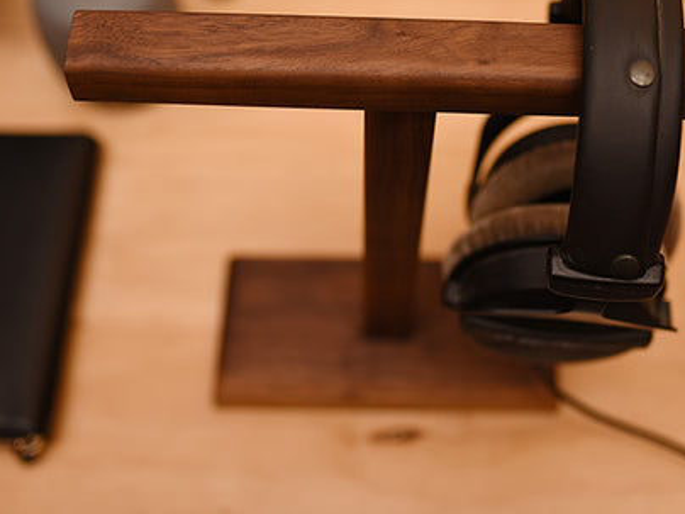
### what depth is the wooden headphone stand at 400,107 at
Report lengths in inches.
About 20.3 in from the camera.

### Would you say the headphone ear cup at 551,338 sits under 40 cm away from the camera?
No

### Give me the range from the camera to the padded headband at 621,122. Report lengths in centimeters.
The camera is 46.7 cm from the padded headband at 621,122.

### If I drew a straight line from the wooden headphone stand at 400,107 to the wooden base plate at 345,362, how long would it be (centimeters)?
approx 26.7 cm

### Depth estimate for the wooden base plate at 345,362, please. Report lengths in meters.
0.742 m, roughly.

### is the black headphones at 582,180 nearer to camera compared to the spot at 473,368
Yes

